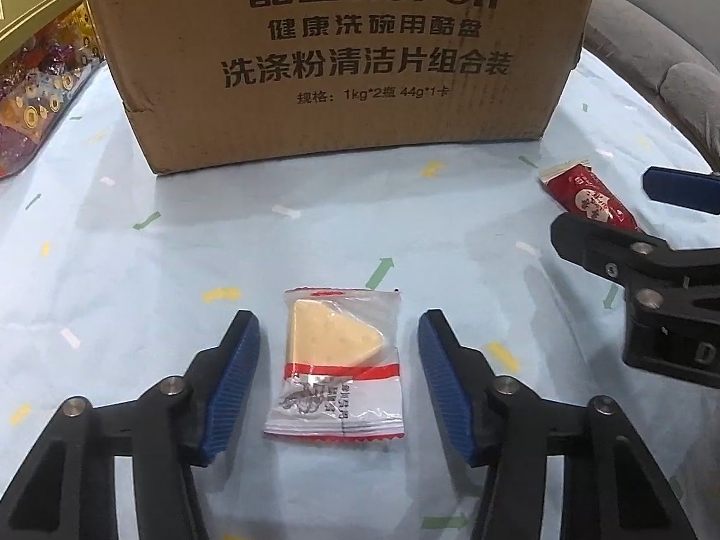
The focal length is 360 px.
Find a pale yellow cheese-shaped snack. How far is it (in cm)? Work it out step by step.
Location: (324, 336)
Endpoints: (289, 330), (382, 338)
Size in the image = √((382 − 289)² + (338 − 330)²) = 93 px
Real size ≈ 3.2 cm
Depth = focal length × real size ÷ size in the image = 360 × 3.2 ÷ 93 = 12.4 cm
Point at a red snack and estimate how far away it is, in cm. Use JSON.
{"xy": [571, 182], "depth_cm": 15.3}
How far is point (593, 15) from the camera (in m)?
0.634
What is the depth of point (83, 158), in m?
0.193
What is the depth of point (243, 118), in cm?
15.5
